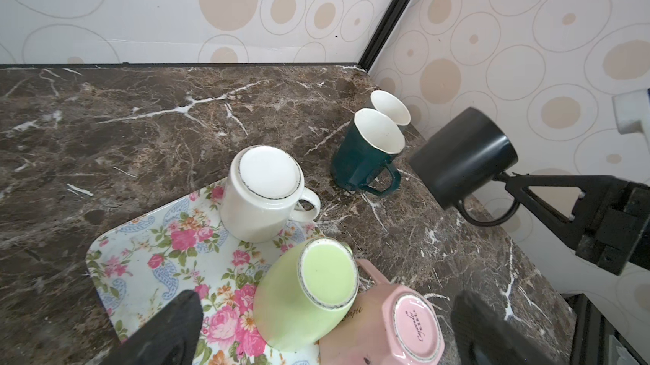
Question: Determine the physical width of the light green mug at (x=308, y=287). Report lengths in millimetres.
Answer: around 72 millimeters

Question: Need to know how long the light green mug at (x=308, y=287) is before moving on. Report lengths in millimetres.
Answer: around 117 millimeters

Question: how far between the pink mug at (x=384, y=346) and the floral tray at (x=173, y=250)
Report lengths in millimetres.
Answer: around 223 millimeters

